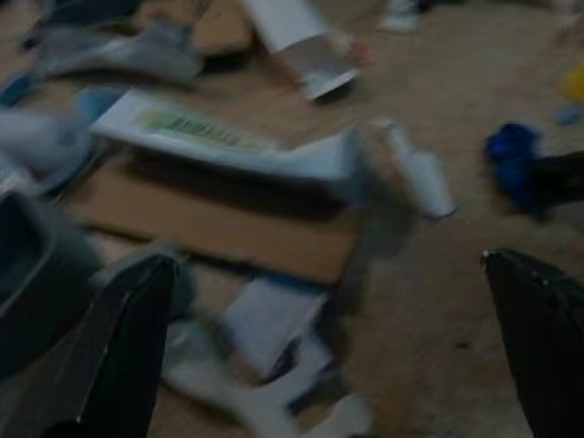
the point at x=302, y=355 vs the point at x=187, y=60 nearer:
The point at x=302, y=355.
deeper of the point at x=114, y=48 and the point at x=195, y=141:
The point at x=114, y=48.
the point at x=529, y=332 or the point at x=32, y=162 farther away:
The point at x=32, y=162.
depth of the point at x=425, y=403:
178 millimeters.
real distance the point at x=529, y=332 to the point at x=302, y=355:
102 millimeters.
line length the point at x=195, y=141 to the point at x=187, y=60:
91 millimeters.
